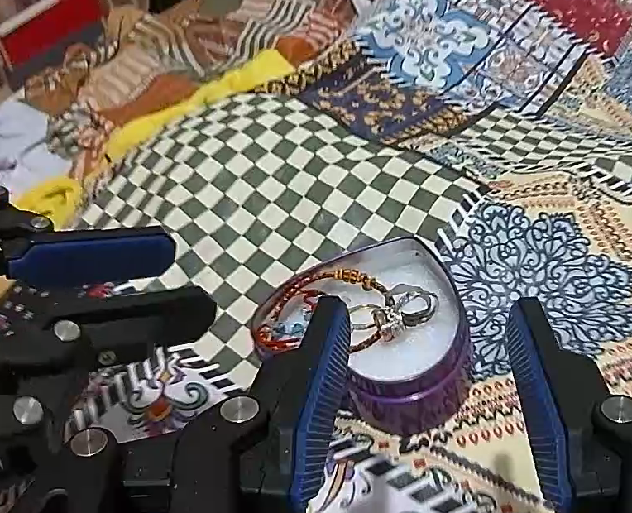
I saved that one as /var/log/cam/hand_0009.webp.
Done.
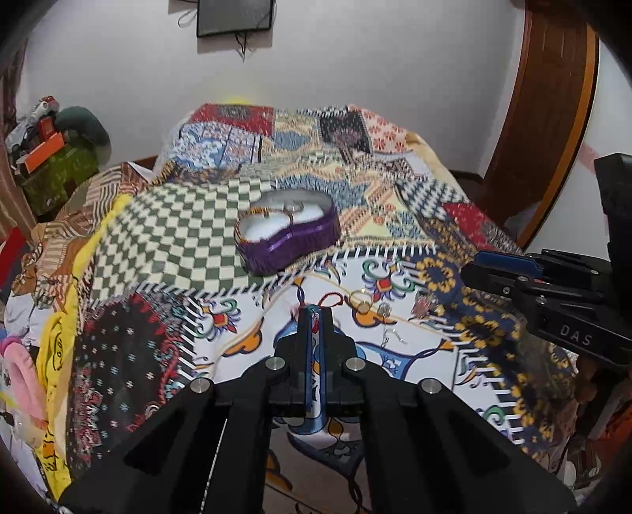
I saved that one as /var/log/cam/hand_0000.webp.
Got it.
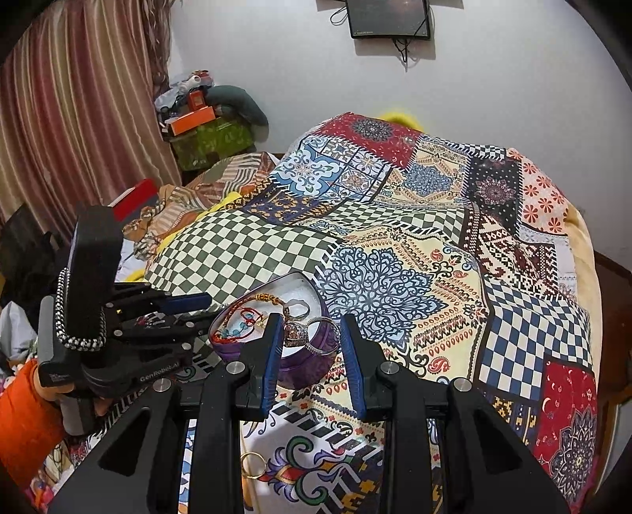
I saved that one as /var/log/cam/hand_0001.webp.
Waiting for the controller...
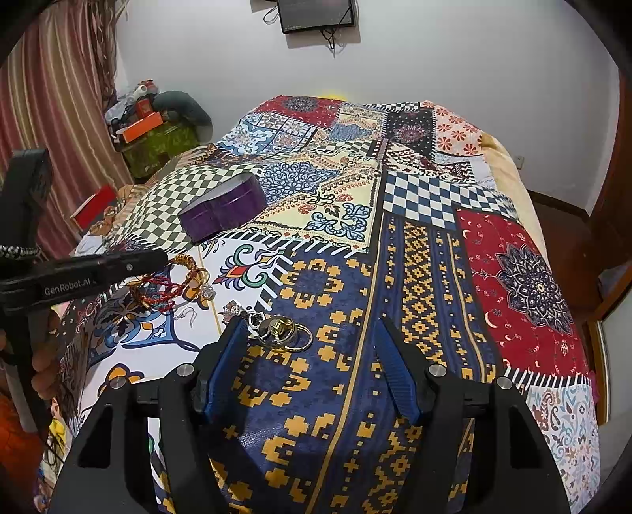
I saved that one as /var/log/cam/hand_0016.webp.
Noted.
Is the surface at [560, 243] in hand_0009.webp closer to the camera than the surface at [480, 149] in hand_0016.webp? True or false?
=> True.
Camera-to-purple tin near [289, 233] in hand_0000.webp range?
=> Roughly 0.209 m.
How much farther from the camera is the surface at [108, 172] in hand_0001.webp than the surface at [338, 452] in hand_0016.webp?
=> 1.098 m.
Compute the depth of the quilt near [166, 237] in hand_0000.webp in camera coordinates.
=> Roughly 0.237 m.
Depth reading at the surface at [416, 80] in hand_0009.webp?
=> Roughly 0.459 m.
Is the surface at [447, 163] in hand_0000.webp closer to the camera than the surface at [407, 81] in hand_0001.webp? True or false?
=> False.
